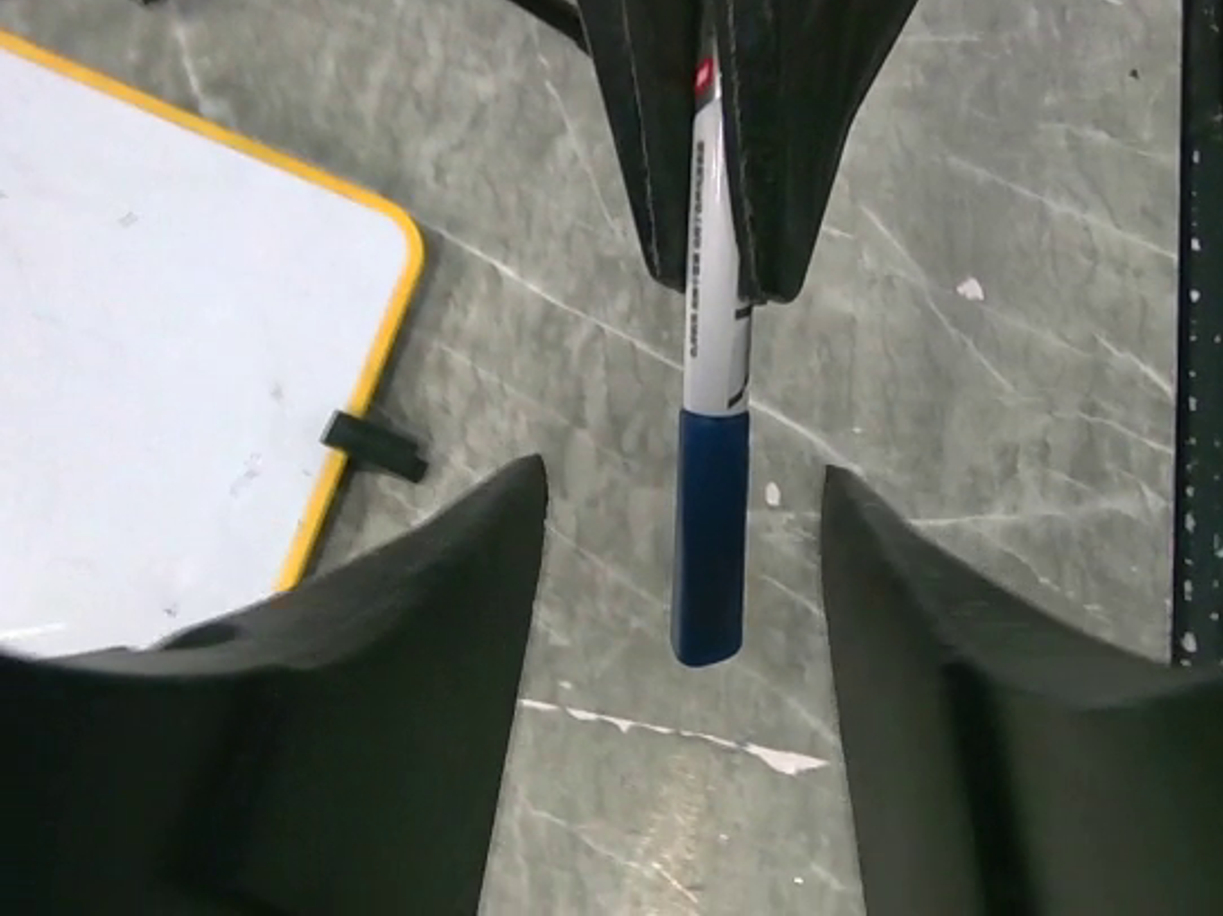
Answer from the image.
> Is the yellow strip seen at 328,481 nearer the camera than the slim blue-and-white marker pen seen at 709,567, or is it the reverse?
slim blue-and-white marker pen
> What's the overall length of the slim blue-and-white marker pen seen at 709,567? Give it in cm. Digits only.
7.7
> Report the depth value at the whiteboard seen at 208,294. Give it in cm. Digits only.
30.7
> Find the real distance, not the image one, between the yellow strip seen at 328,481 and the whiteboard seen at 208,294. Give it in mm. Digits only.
77
